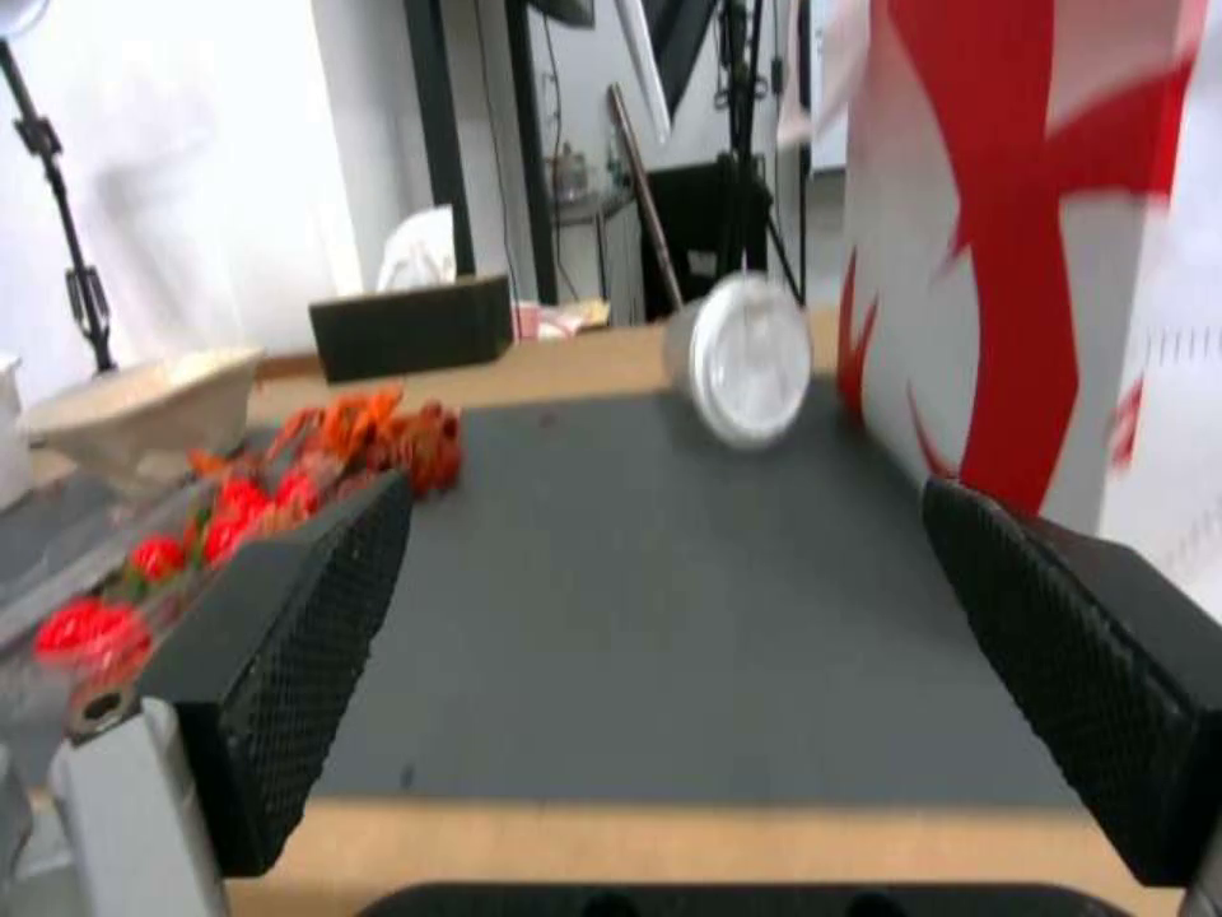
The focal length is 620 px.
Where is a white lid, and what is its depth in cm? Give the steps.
Position in the image: (752, 335)
Edges: (691, 360), (811, 360)
Size in pixels = 811 − 691 = 120 px
True size ≈ 8.5 cm
Distance = focal length × true size ÷ size in pixels = 620 × 8.5 ÷ 120 = 43.9 cm
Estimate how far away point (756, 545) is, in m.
0.331
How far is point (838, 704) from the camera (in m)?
0.232
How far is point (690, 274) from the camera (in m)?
2.717
